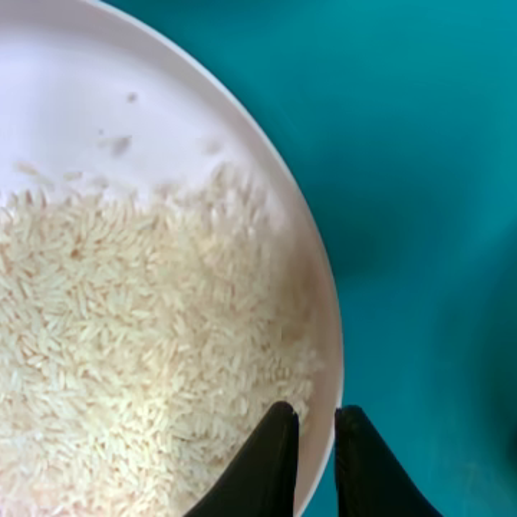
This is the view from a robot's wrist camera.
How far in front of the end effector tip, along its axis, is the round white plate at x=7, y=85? 6.1 centimetres
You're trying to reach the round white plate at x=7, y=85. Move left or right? left
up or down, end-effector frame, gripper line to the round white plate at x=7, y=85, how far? 6.0 centimetres up
